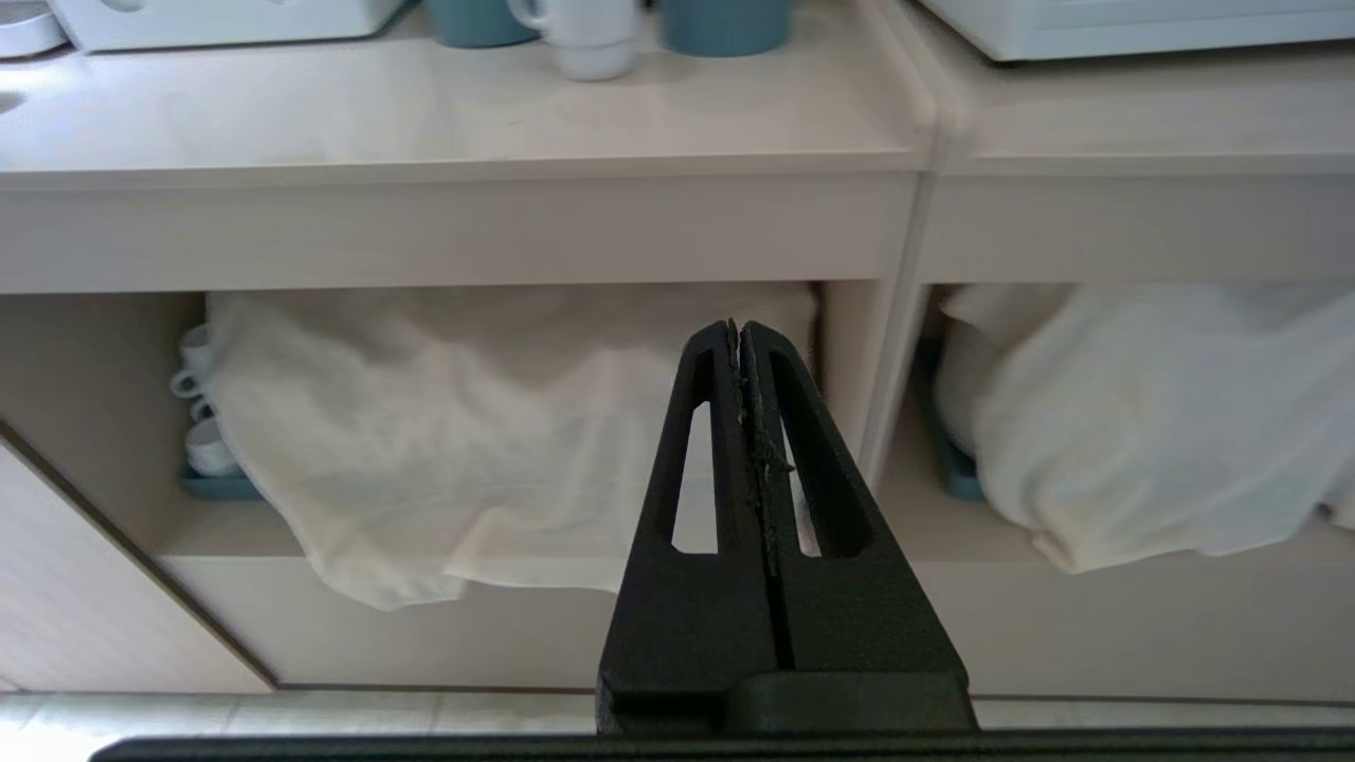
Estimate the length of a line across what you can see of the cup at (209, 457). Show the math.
Actual size ~ 7.1 cm
Edge pixels: (194, 425), (219, 477)
Size in the image = sqrt((219 - 194)**2 + (477 - 425)**2) = 58 px
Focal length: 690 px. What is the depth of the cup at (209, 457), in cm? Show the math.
Distance = focal length * actual size / size in the image = 690 * 7.1 / 58 = 84.5 cm
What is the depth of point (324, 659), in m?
1.010
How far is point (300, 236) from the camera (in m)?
0.494
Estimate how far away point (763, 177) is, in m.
0.453
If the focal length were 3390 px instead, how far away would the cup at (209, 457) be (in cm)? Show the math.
Distance = focal length * actual size / size in the image = 3390 * 7.1 / 58 = 415.0 cm
